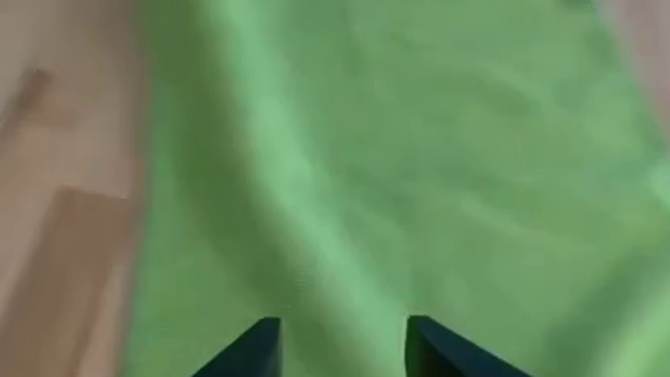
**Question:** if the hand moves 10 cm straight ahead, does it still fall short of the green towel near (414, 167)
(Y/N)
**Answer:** Y

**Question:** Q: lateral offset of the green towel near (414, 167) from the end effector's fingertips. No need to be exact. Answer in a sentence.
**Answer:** Seen from the wrist camera, the green towel near (414, 167) is offset from the fingertips by 5 cm to the right.

